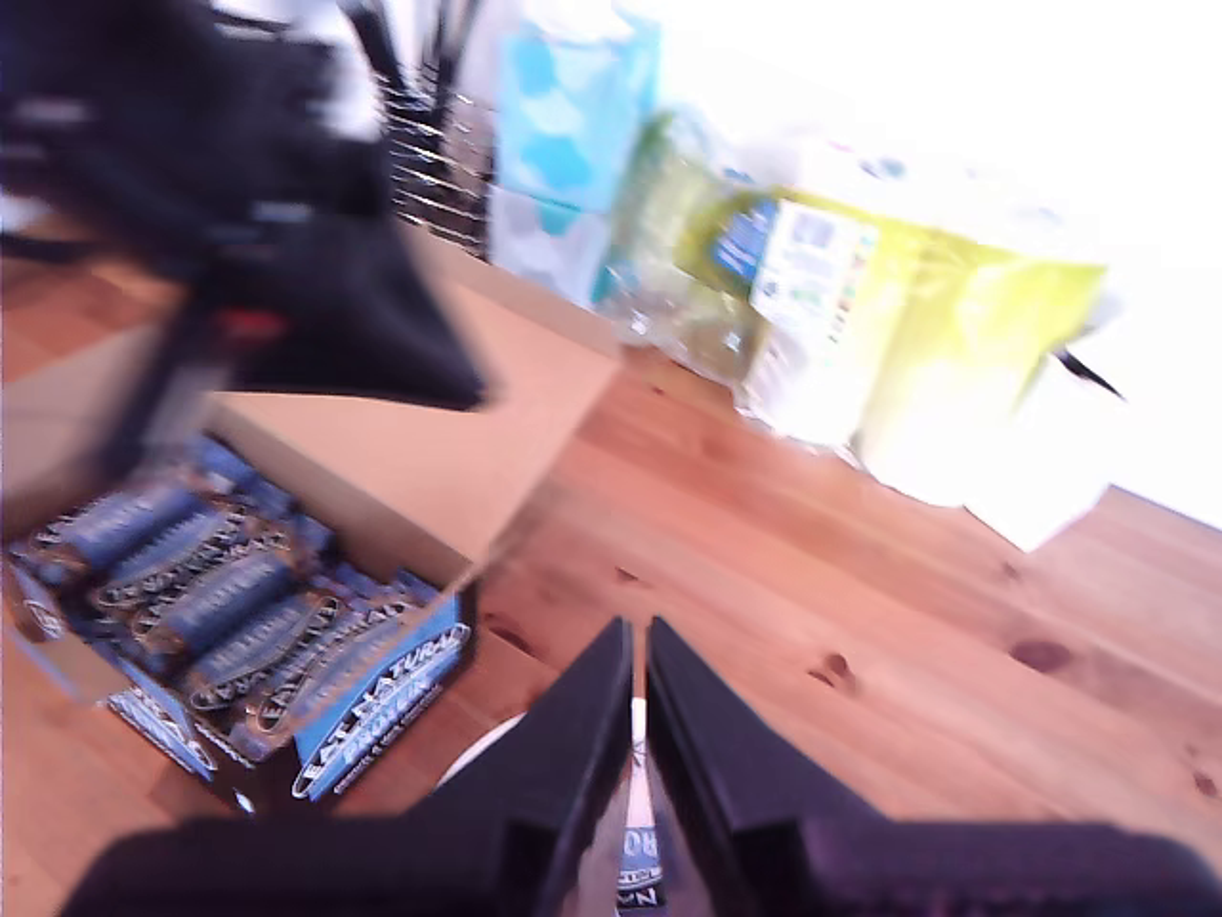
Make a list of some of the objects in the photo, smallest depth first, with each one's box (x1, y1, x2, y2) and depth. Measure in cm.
1. blue snack bar: [231, 590, 418, 760]; 42.9 cm
2. blue snack bar: [179, 577, 348, 714]; 46.8 cm
3. blue snack bar: [132, 516, 332, 674]; 47.1 cm
4. cardboard box: [2, 231, 619, 812]; 48.4 cm
5. blue snack bar: [395, 567, 441, 606]; 49.2 cm
6. blue snack bar: [334, 562, 386, 598]; 53.6 cm
7. clear plastic bag: [598, 113, 1106, 504]; 60.9 cm
8. blue tissue box: [496, 21, 661, 214]; 70.2 cm

